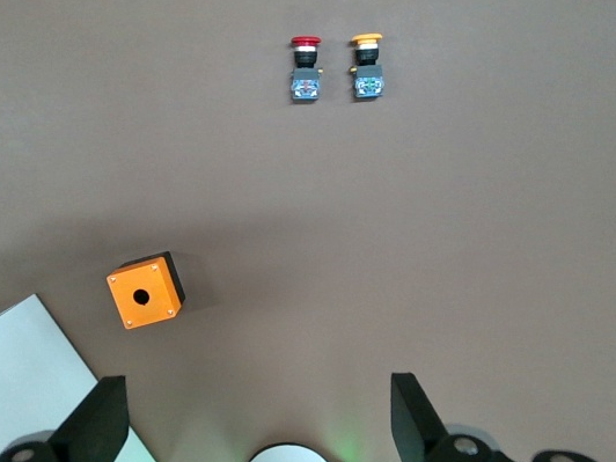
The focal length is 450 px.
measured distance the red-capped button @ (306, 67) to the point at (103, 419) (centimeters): 51.4
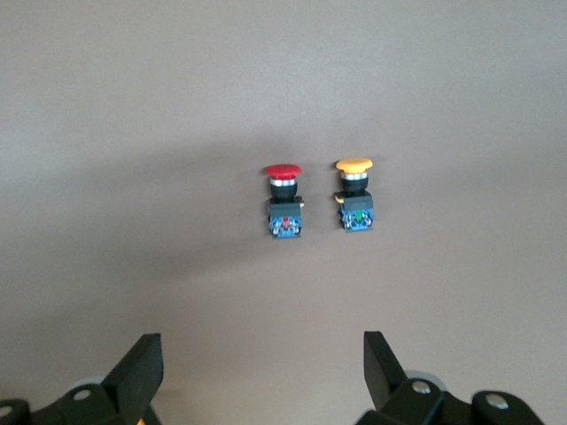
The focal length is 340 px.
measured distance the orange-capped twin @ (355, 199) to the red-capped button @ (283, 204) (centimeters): 7.8
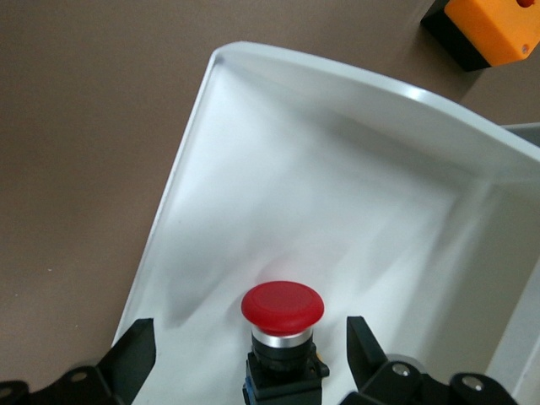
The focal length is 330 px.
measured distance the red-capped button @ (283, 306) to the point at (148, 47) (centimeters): 24.4
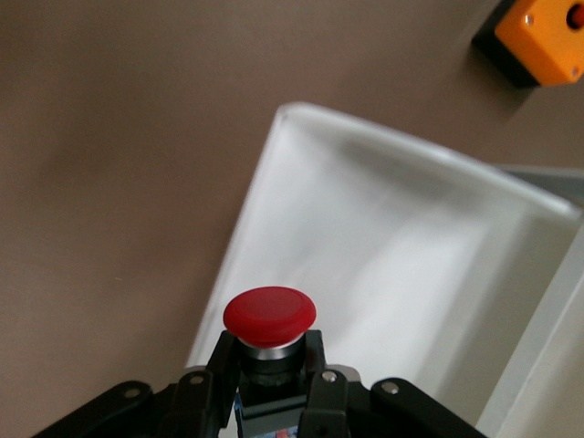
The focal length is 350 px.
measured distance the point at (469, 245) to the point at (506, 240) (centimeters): 2.2
